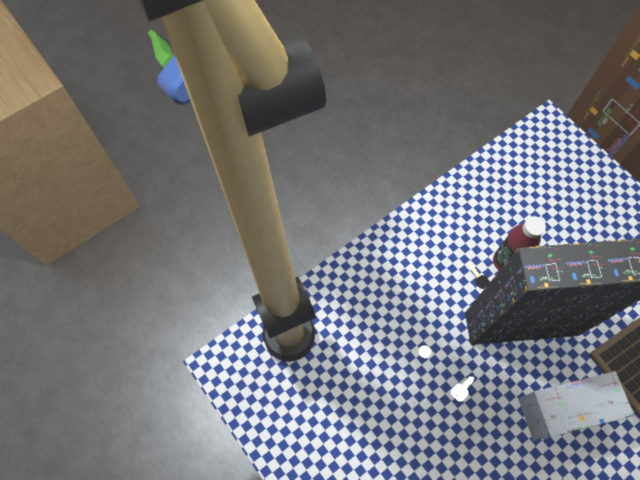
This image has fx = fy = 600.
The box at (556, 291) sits 721 mm from the camera.
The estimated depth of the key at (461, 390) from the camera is 951 mm.
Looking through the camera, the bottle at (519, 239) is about 923 mm away.
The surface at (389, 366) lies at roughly 968 mm from the camera.
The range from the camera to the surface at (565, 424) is 858 mm.
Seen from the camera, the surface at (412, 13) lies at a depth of 2120 mm.
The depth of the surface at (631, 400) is 934 mm.
